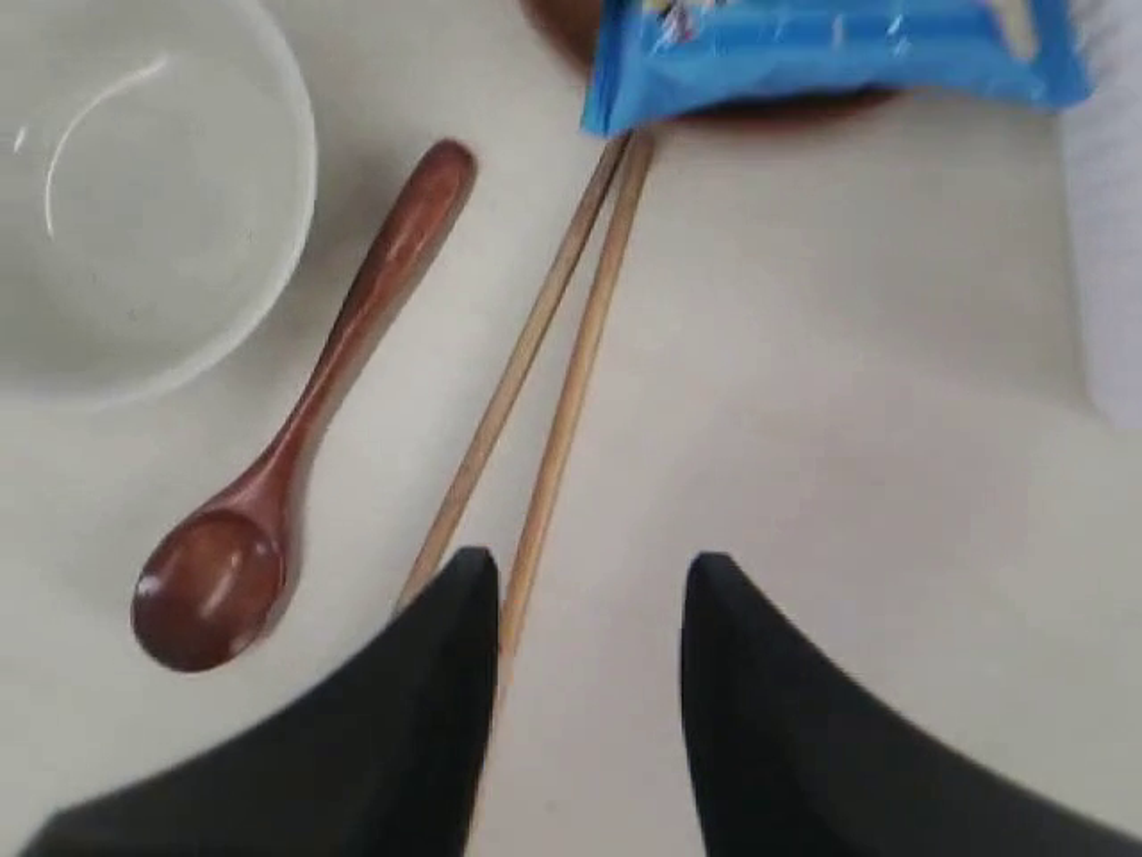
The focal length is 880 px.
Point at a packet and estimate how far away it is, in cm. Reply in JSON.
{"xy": [671, 58], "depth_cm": 22.5}
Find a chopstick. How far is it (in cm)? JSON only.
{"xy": [568, 254], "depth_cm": 26.6}
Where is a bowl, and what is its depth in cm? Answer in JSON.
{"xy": [161, 143], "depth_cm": 27.0}
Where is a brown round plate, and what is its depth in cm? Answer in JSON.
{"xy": [577, 27], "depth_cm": 25.6}
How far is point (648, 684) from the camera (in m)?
0.267
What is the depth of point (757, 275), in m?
0.266
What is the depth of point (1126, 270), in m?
0.236
